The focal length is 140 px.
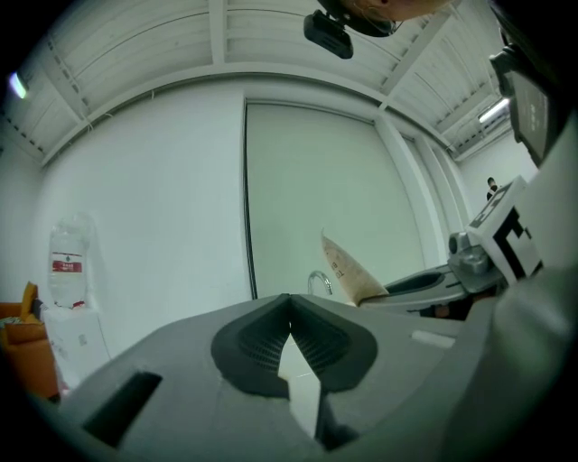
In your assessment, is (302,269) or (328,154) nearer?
(302,269)

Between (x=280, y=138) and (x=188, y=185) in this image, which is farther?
(x=280, y=138)

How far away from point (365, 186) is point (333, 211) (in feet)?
1.45

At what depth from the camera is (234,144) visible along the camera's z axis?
68.2 centimetres

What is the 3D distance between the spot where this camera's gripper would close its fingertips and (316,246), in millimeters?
710

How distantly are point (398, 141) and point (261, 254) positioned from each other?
1909 millimetres

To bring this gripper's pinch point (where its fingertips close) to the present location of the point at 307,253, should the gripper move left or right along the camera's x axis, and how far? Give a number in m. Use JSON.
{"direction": "right", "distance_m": 0.095}

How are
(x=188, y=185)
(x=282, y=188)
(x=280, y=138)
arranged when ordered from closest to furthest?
(x=188, y=185) → (x=282, y=188) → (x=280, y=138)

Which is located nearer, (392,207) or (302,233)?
(302,233)

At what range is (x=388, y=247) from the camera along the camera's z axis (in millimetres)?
934

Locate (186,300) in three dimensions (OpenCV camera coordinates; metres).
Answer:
(-0.432, 0.300, 0.451)

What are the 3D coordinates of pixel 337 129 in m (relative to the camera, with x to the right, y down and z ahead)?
(0.489, -1.034, 1.179)

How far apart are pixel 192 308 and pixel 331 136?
160.2 centimetres

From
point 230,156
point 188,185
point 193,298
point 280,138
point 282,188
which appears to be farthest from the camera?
point 280,138

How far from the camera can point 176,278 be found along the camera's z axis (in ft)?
1.52

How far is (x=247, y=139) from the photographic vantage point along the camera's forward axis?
91.8cm

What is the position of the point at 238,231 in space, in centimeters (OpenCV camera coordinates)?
(-22.1, 0.9, 57.0)

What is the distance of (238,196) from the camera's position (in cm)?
60.8

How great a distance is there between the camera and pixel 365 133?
128.8cm

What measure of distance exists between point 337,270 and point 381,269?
0.98 meters

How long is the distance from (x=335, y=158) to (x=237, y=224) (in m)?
0.96

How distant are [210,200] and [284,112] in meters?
1.19

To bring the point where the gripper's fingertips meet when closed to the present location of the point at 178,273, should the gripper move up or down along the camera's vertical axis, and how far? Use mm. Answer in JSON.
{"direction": "down", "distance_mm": 136}

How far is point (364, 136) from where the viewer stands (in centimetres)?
126.3

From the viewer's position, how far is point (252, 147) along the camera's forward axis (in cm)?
90.6

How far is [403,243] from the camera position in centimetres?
98.7

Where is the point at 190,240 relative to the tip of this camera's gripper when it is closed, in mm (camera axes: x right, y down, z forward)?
(-442, -5, 406)
